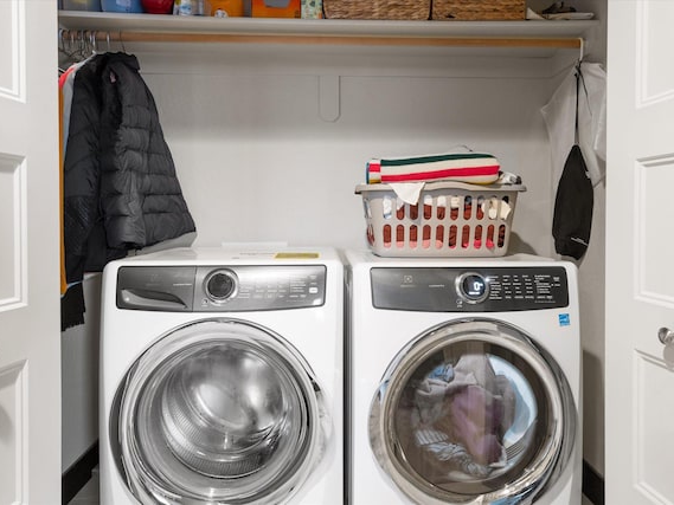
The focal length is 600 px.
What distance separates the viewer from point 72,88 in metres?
1.88

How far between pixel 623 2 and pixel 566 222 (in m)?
0.93

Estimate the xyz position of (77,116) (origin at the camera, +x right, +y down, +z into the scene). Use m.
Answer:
(-0.79, -0.41, 1.85)

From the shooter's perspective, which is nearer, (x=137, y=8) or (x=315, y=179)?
(x=137, y=8)

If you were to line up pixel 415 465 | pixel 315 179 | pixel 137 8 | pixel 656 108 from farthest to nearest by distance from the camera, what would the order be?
pixel 315 179, pixel 137 8, pixel 415 465, pixel 656 108

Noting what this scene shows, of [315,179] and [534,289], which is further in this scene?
[315,179]

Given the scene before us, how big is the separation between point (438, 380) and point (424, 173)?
2.03 ft

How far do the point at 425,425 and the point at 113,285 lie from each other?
95 cm

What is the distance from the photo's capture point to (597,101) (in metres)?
1.97

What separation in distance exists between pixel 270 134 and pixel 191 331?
105 centimetres

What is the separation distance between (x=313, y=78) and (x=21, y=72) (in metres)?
1.36

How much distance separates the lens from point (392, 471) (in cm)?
160

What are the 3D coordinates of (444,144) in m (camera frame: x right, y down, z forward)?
(0.44, -0.44, 2.42)

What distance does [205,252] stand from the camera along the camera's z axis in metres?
2.03

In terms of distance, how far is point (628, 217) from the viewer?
1.24 meters

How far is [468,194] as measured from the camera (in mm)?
1819

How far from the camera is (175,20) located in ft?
6.53

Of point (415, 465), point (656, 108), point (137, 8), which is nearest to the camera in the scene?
point (656, 108)

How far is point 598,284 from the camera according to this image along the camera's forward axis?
202 cm

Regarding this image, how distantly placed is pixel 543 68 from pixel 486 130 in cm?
33

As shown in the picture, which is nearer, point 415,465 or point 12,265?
point 12,265

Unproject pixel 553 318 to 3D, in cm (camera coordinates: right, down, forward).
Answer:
(60, 18, 166)

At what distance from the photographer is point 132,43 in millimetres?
2187
